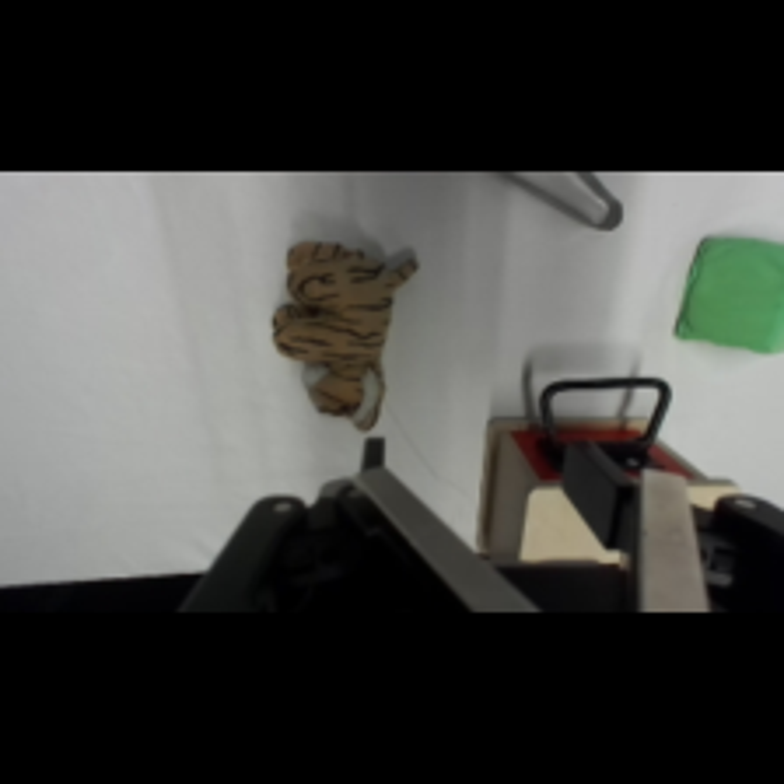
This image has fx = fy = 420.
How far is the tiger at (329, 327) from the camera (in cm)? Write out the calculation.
Actual size ≈ 8.2 cm
Edge pixels: (273, 313), (382, 340)
Size in the image = √((382 − 273)² + (340 − 313)²) = 112 px
Distance = focal length × actual size / size in the image = 420 × 8.2 / 112 = 30.7 cm
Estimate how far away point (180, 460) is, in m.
0.39
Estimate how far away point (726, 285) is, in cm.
32.4
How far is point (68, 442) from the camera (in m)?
0.38
